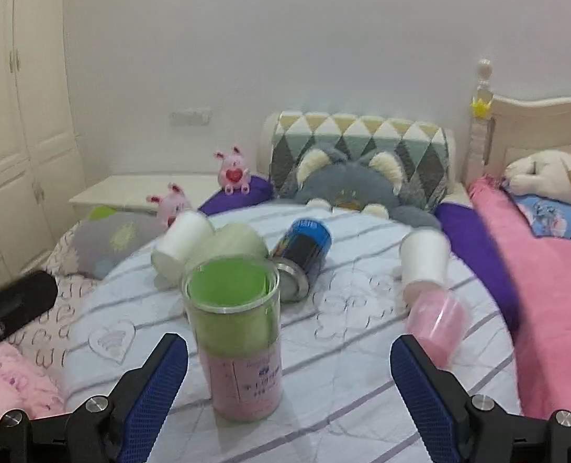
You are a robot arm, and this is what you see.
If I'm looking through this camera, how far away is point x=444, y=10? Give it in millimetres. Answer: 891 millimetres
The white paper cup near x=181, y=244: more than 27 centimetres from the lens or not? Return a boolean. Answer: True
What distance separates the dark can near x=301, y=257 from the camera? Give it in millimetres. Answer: 373 millimetres
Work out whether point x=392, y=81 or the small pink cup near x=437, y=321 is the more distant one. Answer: Point x=392, y=81
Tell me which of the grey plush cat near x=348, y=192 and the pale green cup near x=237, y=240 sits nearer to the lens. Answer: The pale green cup
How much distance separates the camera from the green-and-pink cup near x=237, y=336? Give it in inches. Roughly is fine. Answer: 8 inches
